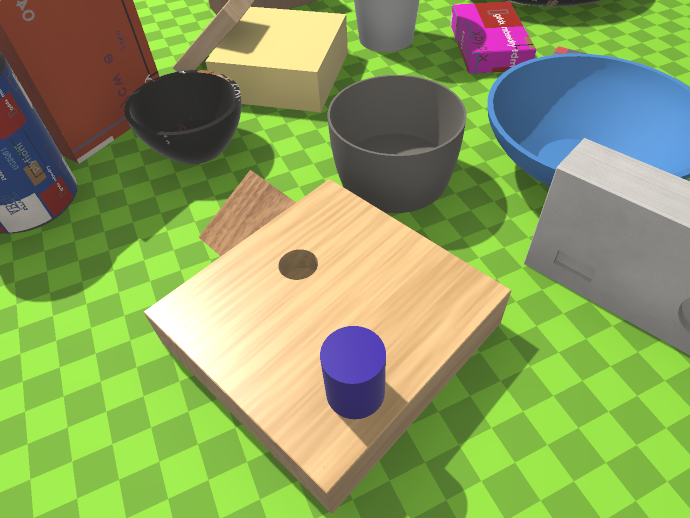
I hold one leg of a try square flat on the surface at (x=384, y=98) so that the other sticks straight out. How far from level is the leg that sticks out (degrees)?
3 degrees
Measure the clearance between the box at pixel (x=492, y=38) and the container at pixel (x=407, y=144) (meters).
0.118 m
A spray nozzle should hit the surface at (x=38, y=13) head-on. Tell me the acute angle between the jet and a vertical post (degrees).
90 degrees
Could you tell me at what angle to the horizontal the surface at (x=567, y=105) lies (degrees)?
42 degrees
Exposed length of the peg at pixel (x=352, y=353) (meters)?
0.037 m
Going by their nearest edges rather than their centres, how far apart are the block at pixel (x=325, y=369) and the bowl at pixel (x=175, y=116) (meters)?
0.097 m
